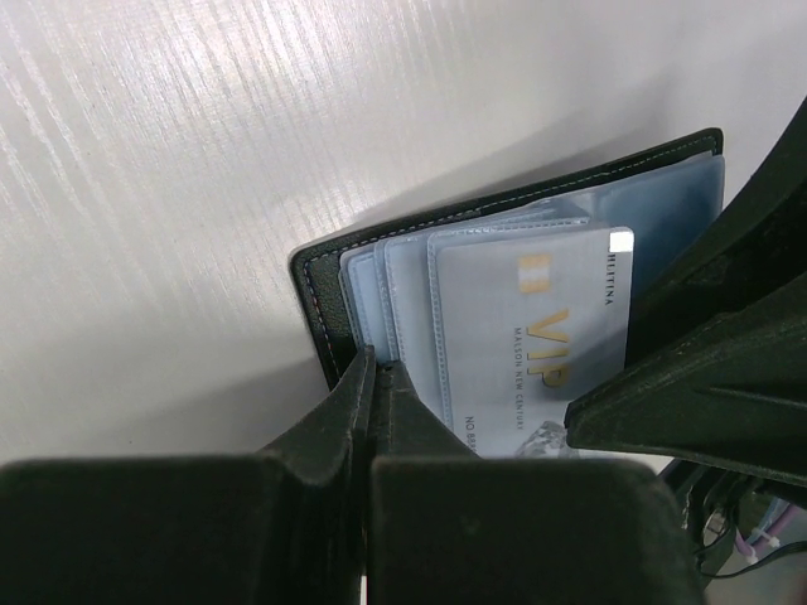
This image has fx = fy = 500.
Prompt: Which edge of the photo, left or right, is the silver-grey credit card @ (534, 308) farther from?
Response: left

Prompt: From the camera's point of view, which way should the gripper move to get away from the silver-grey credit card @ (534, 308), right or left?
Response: left

